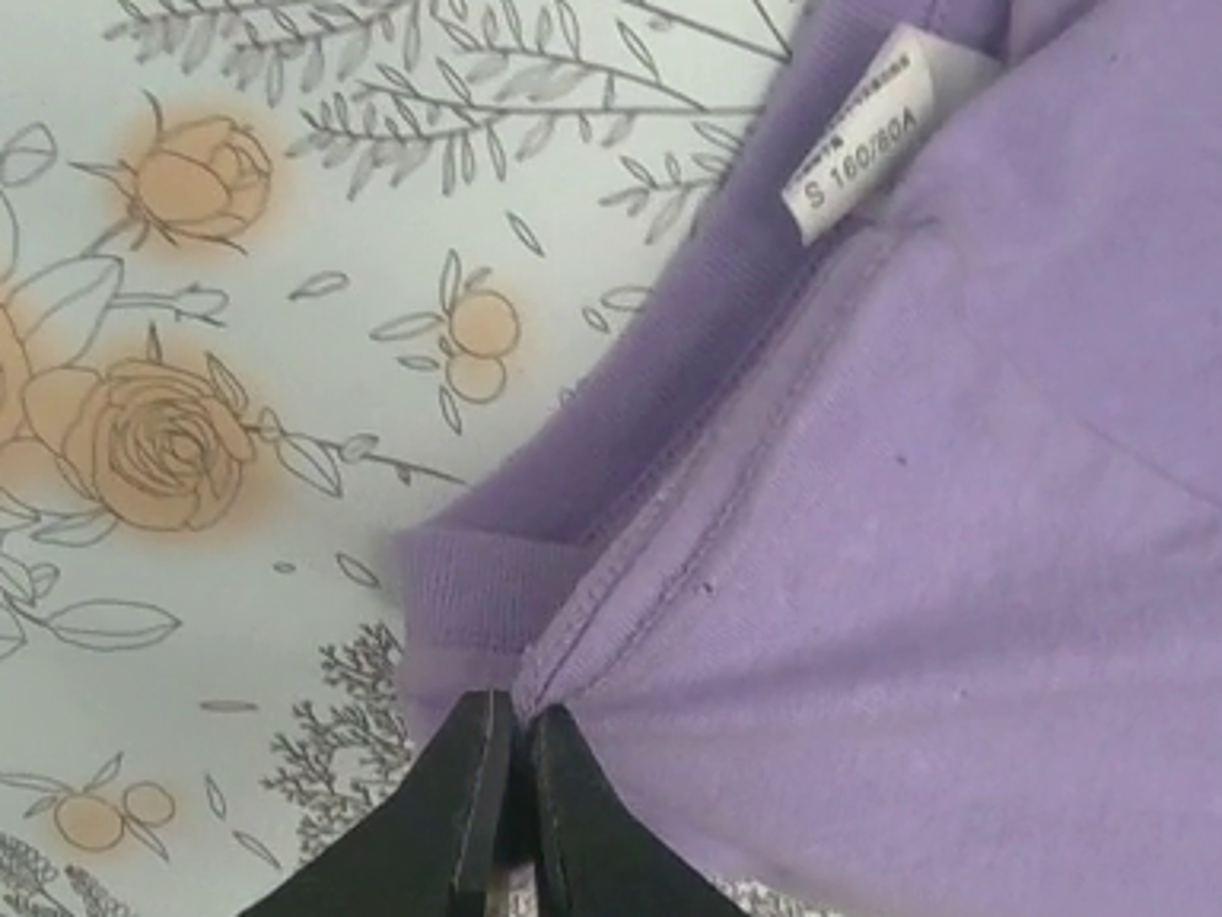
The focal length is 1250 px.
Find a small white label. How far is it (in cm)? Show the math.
Pixel: (921, 78)
Edges: (787, 206), (954, 45)
Size in the image = sqrt((954 - 787)**2 + (206 - 45)**2) = 232 px
Physical size ~ 3.0 cm
Depth = focal length * physical size / size in the image = 1250 * 3.0 / 232 = 16.2 cm
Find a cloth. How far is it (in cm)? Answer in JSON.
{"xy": [1054, 561], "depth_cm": 19.0}
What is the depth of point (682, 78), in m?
0.170
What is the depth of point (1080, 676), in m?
0.193
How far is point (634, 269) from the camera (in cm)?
17.9
